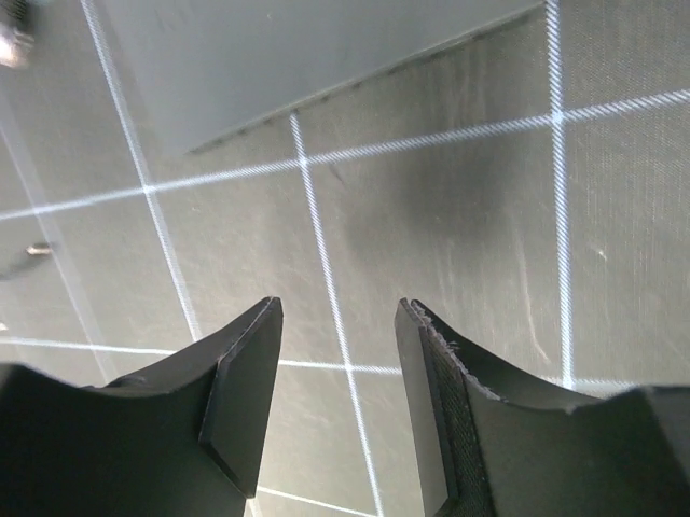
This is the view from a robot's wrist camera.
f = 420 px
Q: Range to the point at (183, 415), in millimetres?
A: About 64 mm from the camera.
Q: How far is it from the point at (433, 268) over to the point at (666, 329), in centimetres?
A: Just about 8.9 cm.
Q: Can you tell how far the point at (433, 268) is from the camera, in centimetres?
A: I'd estimate 18.5 cm.
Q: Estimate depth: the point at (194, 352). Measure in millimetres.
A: It's roughly 93 mm from the lens.
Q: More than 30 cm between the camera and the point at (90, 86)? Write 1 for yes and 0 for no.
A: 0
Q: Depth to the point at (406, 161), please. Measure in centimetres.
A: Roughly 17.3 cm from the viewpoint.
